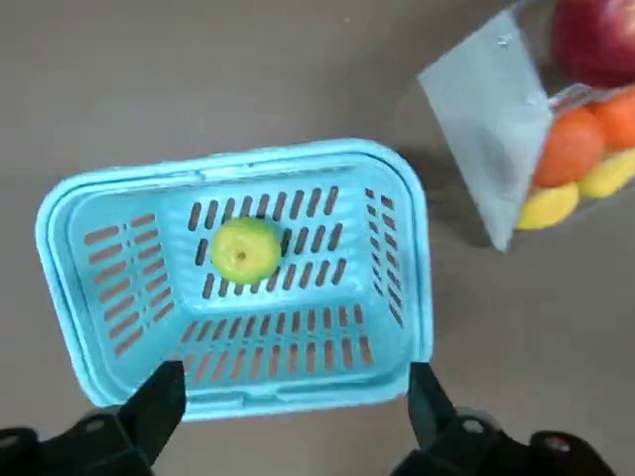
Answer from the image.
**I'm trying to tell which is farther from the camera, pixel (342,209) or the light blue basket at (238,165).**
pixel (342,209)

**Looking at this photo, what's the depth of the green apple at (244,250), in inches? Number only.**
17.1

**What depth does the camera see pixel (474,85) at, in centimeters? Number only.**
32.8

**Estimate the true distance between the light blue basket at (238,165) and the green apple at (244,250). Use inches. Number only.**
6.0

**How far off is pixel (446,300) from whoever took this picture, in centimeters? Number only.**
51.6

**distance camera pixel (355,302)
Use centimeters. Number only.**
49.7

